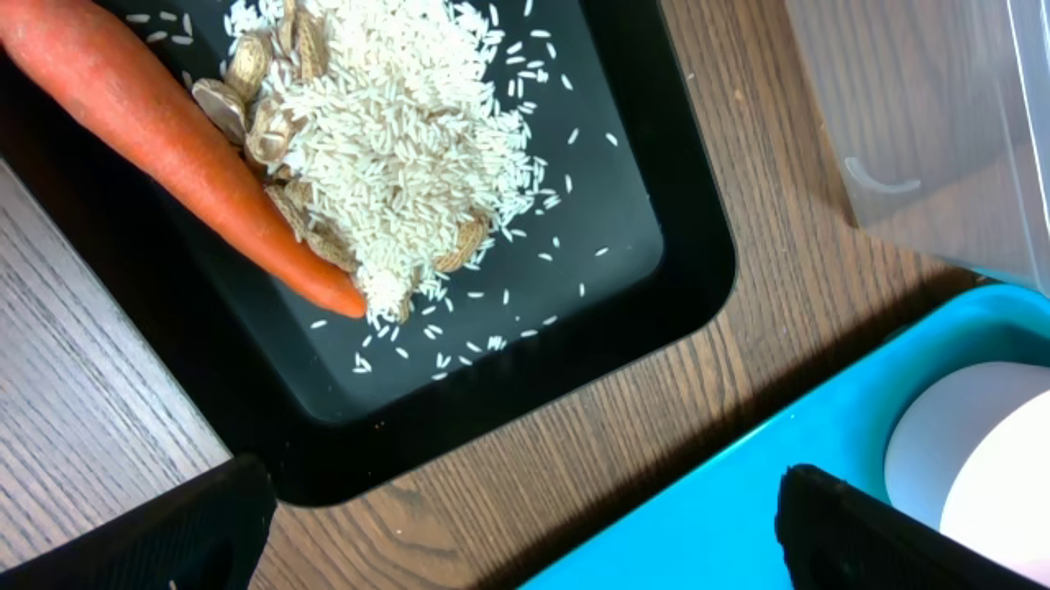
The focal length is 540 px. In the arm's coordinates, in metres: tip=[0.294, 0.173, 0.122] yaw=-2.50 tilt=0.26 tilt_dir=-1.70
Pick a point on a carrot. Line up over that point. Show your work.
Carrot: at (68, 41)
Spot straight below the gripper: (469, 296)
Error right in the image ≈ -0.111 m
Error up in the image ≈ 0.085 m
Image right, in the arm's axes = (cos(yaw), sin(yaw)) = (cos(-2.50), sin(-2.50)) = (-0.801, -0.598)
Image up, in the arm's axes = (-sin(yaw), cos(yaw)) = (0.598, -0.801)
Move = error right · image right + error up · image up = -0.111 · (-0.801, -0.598) + 0.085 · (0.598, -0.801) = (0.140, -0.002) m
Goal = tip + move = (0.294, 0.173) + (0.140, -0.002) = (0.434, 0.171) m
Length of the move = √(0.140² + (-0.002)²) = 0.140 m
Lined up before the move (within 0.02 m)? 0.140 ≥ 0.02, so no
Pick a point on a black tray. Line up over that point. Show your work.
Black tray: at (340, 428)
Spot straight below the gripper: (469, 296)
Error right in the image ≈ -0.055 m
Error up in the image ≈ -0.055 m
Image right, in the arm's axes = (cos(yaw), sin(yaw)) = (cos(-2.50), sin(-2.50)) = (-0.801, -0.598)
Image up, in the arm's axes = (-sin(yaw), cos(yaw)) = (0.598, -0.801)
Move = error right · image right + error up · image up = -0.055 · (-0.801, -0.598) + (-0.055) · (0.598, -0.801) = (0.011, 0.077) m
Goal = tip + move = (0.294, 0.173) + (0.011, 0.077) = (0.305, 0.250) m
Length of the move = √(0.011² + 0.077²) = 0.078 m
Lined up before the move (within 0.02 m)? 0.078 ≥ 0.02, so no
